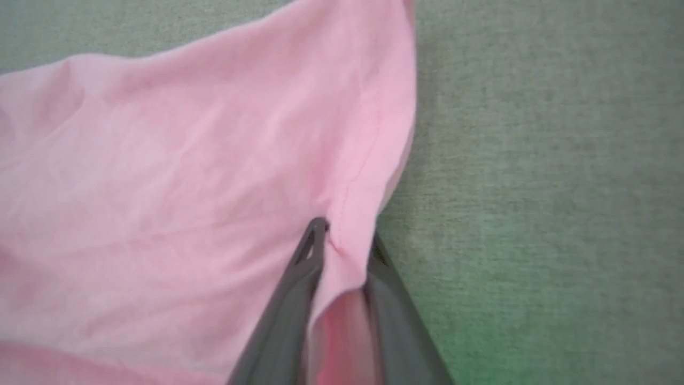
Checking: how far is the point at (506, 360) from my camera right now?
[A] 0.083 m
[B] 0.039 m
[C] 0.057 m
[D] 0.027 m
A
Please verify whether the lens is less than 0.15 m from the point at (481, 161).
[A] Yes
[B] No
A
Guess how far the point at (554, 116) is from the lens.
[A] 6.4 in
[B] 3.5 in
B
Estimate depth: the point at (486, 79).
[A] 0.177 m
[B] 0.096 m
B
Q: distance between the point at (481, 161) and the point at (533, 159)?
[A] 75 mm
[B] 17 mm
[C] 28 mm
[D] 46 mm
B
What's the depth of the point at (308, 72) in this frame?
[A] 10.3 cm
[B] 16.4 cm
A
